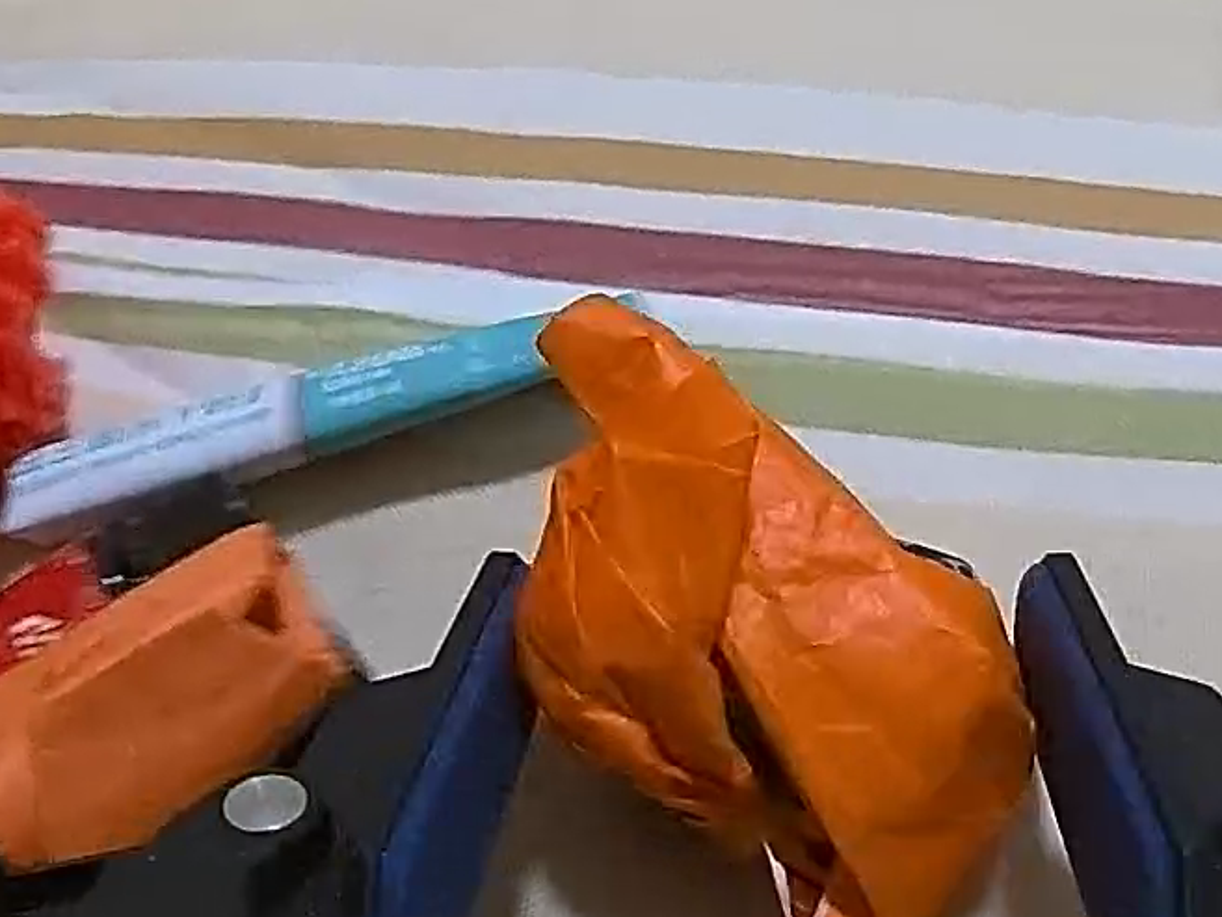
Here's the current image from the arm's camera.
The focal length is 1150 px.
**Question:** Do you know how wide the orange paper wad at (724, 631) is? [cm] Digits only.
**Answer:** 3.2

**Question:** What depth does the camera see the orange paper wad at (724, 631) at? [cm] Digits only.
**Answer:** 9.4

